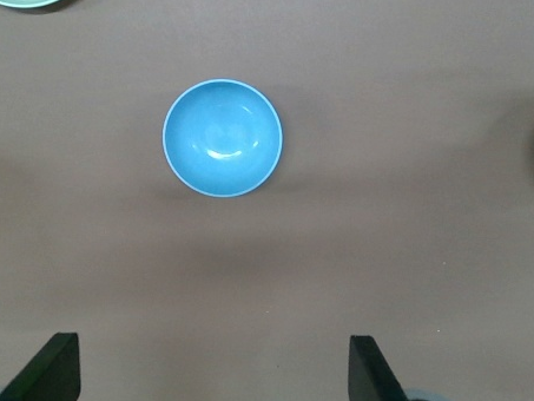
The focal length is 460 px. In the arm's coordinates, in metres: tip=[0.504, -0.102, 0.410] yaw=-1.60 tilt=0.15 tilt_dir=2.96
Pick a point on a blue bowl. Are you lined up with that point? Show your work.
Blue bowl: pixel (222, 129)
Where the gripper would land: (244, 147)
Gap right in the picture ≈ -0.026 m
Gap up in the picture ≈ 0.023 m
Picture right, in the arm's axes = (cos(yaw), sin(yaw)) = (cos(-1.60), sin(-1.60)) = (-0.029, -1.000)
Picture up, in the arm's axes = (-sin(yaw), cos(yaw)) = (1.000, -0.029)
Move = gap right · picture right + gap up · picture up = -0.026 · (-0.029, -1.000) + 0.023 · (1.000, -0.029) = (0.024, 0.025) m
Goal = tip + move = (0.504, -0.102) + (0.024, 0.025) = (0.528, -0.077) m
Distance to move = √(0.024² + 0.025²) = 0.035 m
Lined up (within 0.02 m)? 0.035 ≥ 0.02, so no
